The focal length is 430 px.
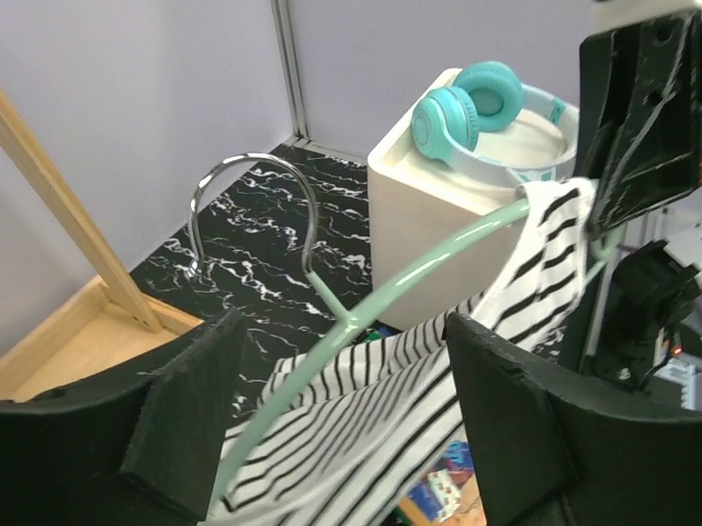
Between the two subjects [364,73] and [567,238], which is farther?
[364,73]

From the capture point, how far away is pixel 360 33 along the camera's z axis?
847mm

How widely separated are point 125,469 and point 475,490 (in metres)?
0.448

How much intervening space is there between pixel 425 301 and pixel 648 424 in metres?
0.527

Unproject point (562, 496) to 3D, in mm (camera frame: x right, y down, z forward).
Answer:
(35, 38, 71)

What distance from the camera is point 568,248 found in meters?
0.240

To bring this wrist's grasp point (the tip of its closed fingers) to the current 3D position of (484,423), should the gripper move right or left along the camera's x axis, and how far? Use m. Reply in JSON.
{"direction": "right", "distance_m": 0.036}

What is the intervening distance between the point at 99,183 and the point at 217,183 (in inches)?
10.48

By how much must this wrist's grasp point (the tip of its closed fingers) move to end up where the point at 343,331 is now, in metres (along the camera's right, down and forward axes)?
(-0.002, 0.008, 0.029)

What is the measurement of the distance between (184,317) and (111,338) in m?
0.140

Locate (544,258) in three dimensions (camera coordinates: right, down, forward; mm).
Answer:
(103, -5, 227)

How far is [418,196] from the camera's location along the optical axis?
0.450m

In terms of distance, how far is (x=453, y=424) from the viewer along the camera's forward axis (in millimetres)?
216

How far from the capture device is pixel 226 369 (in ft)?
0.424

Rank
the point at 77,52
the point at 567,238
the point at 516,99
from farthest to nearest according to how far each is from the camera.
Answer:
the point at 77,52 > the point at 516,99 > the point at 567,238

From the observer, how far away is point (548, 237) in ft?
0.742

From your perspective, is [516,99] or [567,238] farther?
[516,99]

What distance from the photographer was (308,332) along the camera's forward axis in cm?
65.6

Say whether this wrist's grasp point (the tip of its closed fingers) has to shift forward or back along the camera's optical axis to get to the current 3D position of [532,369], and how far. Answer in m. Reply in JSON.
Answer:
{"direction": "back", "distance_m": 0.056}

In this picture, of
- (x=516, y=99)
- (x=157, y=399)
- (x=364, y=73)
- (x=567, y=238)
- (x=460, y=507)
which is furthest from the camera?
(x=364, y=73)

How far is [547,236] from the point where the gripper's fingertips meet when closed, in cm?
13.4

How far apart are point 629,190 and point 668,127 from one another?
44 mm

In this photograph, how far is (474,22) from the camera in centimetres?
73.7

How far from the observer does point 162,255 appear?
0.794 metres

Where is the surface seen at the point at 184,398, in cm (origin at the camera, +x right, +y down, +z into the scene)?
(-3.9, 3.0, 9.8)

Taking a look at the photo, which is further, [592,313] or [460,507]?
[592,313]

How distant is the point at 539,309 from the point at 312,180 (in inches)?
29.33
